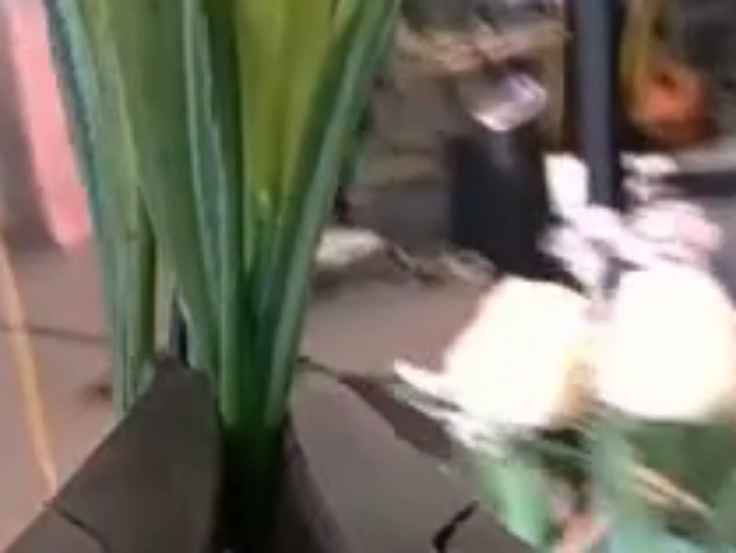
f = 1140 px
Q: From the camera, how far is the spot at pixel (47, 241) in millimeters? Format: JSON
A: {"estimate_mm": 5856}
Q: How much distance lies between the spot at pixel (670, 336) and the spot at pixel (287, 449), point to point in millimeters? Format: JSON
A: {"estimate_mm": 278}
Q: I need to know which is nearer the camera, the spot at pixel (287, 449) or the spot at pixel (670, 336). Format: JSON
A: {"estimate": "spot at pixel (287, 449)"}
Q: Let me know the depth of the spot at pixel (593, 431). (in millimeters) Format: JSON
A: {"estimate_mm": 366}
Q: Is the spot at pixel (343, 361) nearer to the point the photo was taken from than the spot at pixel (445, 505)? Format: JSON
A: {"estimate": false}
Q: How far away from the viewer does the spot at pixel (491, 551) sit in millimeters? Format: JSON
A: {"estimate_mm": 72}
